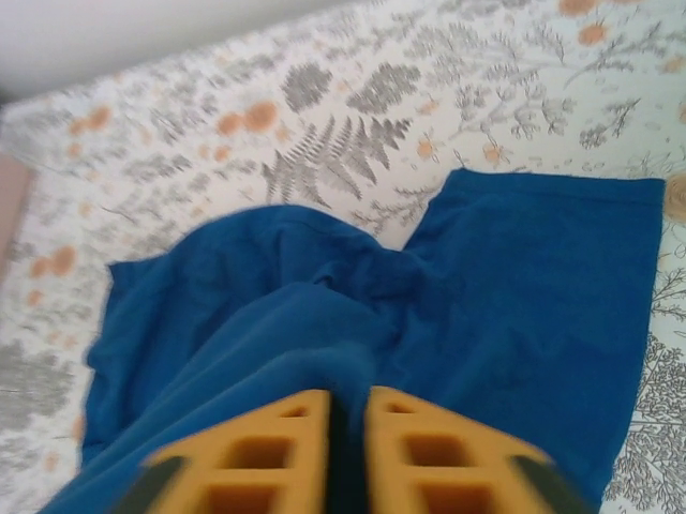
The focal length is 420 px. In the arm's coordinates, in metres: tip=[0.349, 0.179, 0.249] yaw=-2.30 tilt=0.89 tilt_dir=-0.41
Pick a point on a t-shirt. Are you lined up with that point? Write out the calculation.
T-shirt: at (515, 290)
Where the gripper would land, going straight down: (466, 414)
Gap right in the image ≈ 0.045 m
Gap up in the image ≈ 0.082 m
Image right, in the arm's axes = (cos(yaw), sin(yaw)) = (cos(-2.30), sin(-2.30)) = (-0.666, -0.746)
Image up, in the arm's axes = (-sin(yaw), cos(yaw)) = (0.746, -0.666)
Move = gap right · image right + gap up · image up = 0.045 · (-0.666, -0.746) + 0.082 · (0.746, -0.666) = (0.031, -0.088) m
Target = tip + move = (0.349, 0.179) + (0.031, -0.088) = (0.380, 0.091) m
Length of the move = √(0.031² + (-0.088)²) = 0.093 m
Lined up (within 0.02 m)? 0.093 ≥ 0.02, so no
